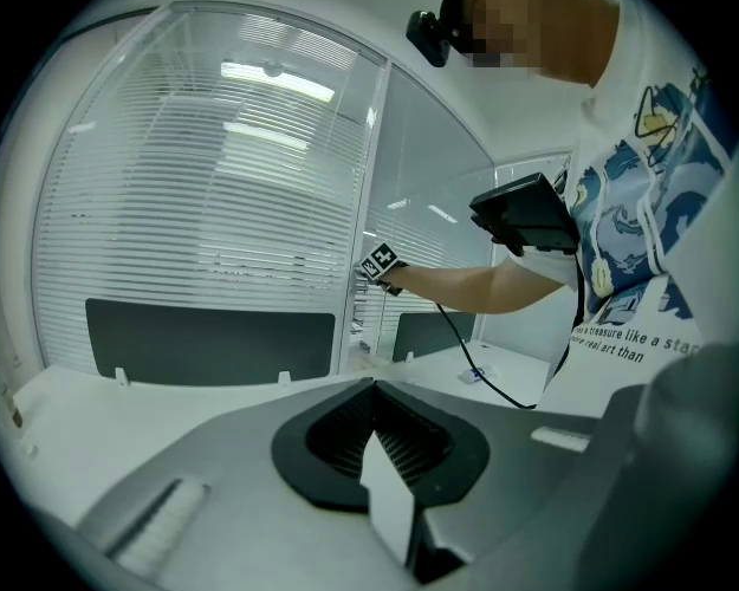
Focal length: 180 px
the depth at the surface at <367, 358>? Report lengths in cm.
It's 71.5cm away.
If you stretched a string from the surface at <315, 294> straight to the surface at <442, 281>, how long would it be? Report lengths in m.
approx 0.400m
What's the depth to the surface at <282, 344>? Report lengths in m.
That's 0.503m.
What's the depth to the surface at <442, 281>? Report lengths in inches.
Roughly 15.1in.
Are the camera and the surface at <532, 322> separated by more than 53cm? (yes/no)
yes
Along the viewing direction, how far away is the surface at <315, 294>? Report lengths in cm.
Roughly 58.1cm from the viewpoint.
